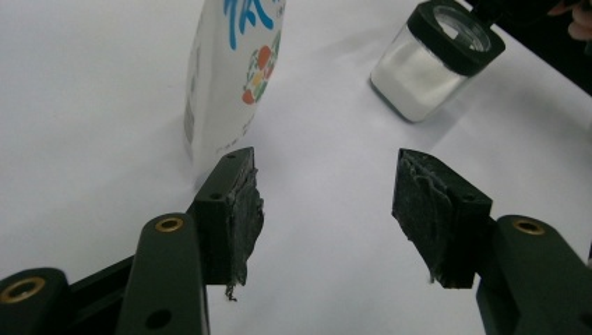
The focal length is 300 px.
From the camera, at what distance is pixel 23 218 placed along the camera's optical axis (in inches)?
5.86

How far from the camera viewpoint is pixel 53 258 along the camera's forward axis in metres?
0.143

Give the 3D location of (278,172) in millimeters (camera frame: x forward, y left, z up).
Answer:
(211, 11, -4)

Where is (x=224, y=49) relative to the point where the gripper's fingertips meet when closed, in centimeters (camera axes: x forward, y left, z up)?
(0.9, 3.9, 5.4)

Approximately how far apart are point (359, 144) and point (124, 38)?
0.667 feet

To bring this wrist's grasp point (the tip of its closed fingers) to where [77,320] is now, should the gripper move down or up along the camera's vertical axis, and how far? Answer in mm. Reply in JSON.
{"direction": "down", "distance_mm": 24}

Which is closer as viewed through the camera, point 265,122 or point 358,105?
point 265,122

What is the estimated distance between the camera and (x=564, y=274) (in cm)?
5.5

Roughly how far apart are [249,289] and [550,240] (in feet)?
0.451

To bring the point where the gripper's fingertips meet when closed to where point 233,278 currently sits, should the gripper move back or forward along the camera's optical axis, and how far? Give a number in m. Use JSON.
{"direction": "back", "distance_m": 0.034}

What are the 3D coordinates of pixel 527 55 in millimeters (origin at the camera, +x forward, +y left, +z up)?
(478, -371, 178)

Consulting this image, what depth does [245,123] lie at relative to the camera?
18.2cm

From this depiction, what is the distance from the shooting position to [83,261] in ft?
0.480

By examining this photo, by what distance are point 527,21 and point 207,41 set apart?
0.932ft

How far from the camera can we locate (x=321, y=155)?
9.17 inches

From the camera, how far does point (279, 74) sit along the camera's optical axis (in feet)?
0.878

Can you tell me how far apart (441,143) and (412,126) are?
33mm

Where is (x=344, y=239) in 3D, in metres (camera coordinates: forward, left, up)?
(0.199, -0.033, -0.048)

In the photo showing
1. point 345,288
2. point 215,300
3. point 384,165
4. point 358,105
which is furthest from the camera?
point 358,105

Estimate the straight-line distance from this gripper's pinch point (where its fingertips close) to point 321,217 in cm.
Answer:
9.4

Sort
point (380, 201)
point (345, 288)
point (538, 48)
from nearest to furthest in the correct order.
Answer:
point (345, 288) < point (380, 201) < point (538, 48)

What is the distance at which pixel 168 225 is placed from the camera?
72mm

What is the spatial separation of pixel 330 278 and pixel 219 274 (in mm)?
119

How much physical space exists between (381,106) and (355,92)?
0.095ft

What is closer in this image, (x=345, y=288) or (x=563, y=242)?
(x=563, y=242)

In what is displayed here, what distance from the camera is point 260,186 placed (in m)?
0.201

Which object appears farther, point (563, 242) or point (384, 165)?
point (384, 165)
